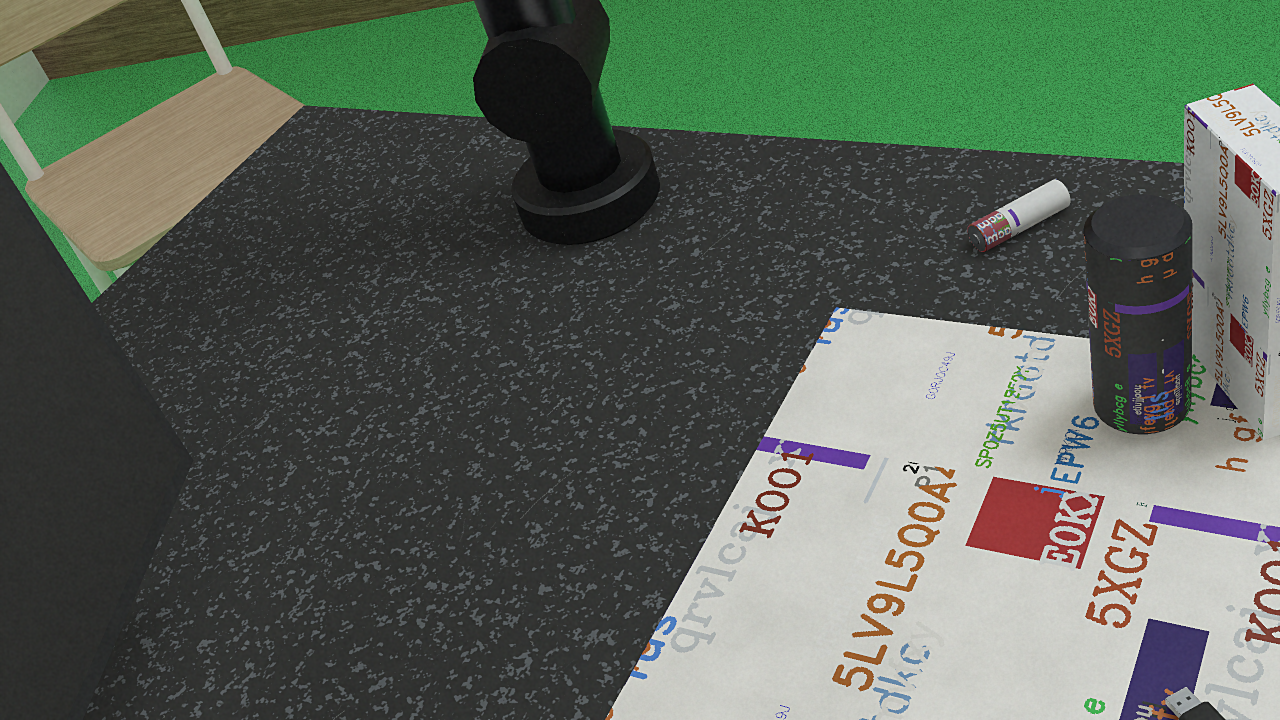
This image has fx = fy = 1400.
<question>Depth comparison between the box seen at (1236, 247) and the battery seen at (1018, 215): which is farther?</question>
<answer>battery</answer>
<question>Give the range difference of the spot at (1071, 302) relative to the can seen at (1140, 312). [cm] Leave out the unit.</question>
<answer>15.9</answer>
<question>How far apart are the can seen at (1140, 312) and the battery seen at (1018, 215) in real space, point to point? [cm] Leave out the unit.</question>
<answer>22.1</answer>
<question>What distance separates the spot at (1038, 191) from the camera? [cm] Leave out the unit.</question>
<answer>94.2</answer>
